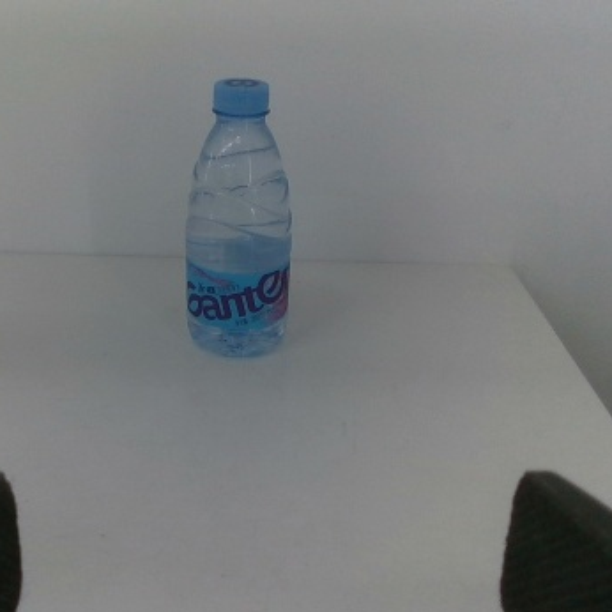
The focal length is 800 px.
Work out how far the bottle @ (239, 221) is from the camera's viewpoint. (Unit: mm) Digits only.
476
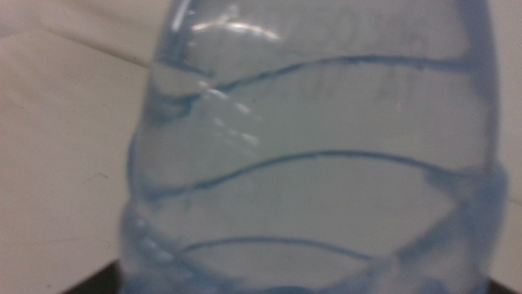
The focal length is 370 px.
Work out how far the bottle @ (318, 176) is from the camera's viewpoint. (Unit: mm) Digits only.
229
